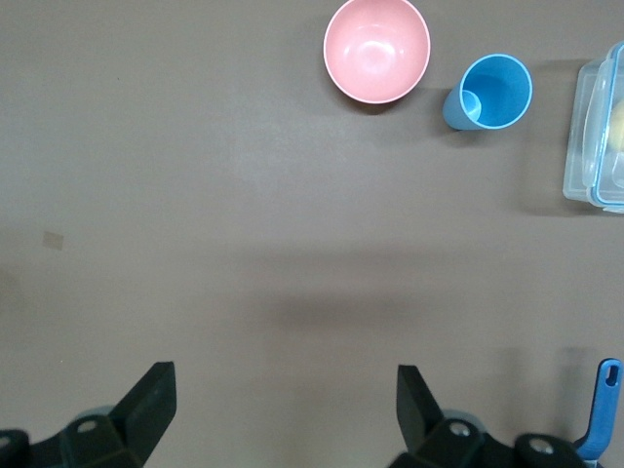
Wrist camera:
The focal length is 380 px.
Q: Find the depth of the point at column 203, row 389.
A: Approximately 0.597m
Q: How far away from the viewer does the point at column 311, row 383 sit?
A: Approximately 0.593m
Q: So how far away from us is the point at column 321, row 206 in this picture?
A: Approximately 0.555m
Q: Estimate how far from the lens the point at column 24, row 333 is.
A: Approximately 0.588m
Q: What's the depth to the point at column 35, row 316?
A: Approximately 0.584m
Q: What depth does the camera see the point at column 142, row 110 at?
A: Approximately 0.540m
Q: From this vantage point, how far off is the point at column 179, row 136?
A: Approximately 0.544m
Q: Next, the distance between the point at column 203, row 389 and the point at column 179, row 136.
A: Approximately 0.393m
